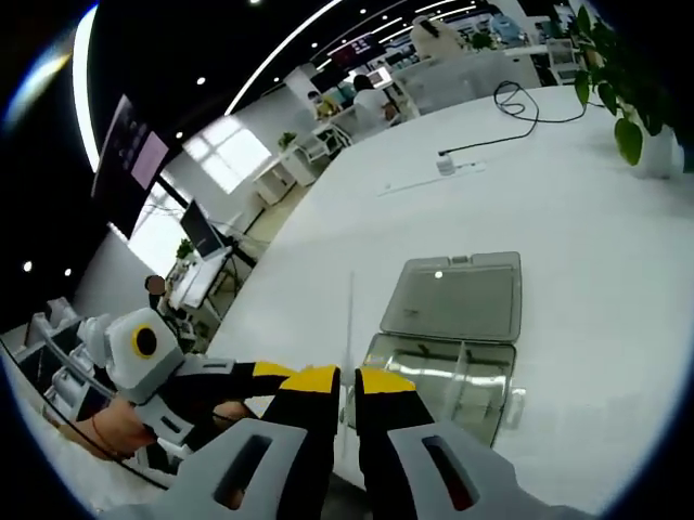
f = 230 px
Point (496, 306) — depth? Use cm. ~21.3 centimeters
Does point (194, 333) sit beyond the 93 centimeters mark from the camera? True or false? true
What is the depth value of point (338, 218)? Use cm. ~63.2 centimeters
From where this photo was taken, how far away is point (530, 156)? Use cm. ~32.4 centimeters
Camera distance of point (196, 208)? Use cm. ~71.2 centimeters
between point (236, 89) and point (524, 286) which is further from camera point (236, 89)
